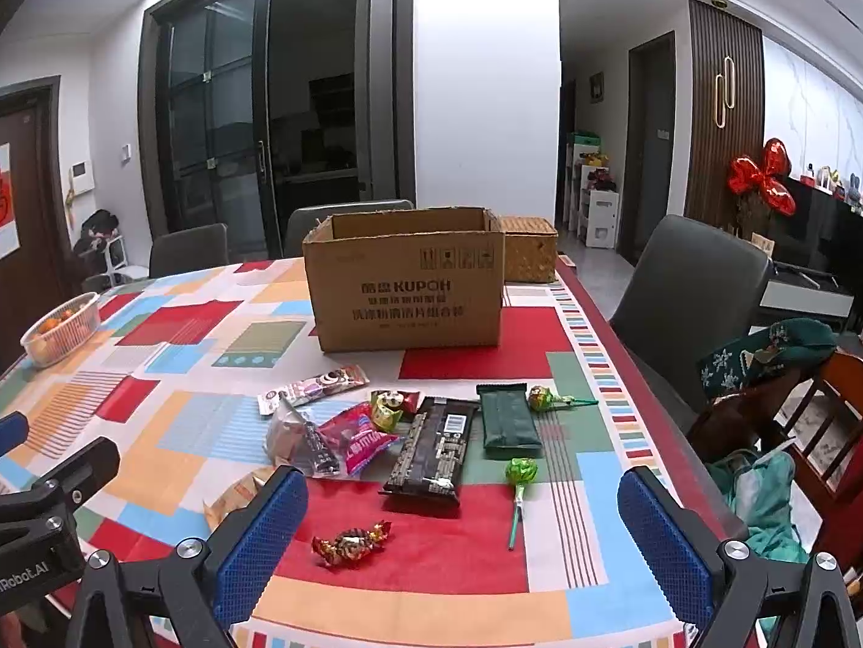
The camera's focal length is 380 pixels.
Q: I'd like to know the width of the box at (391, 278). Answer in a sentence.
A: The estimated width of the box at (391, 278) is 0.228 m.
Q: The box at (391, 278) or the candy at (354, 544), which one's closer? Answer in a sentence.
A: When the candy at (354, 544) and the box at (391, 278) are compared by distance to the camera, the closer is the candy.
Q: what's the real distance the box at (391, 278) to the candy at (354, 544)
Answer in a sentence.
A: The distance from the box at (391, 278) to the candy at (354, 544) is 0.287 m.
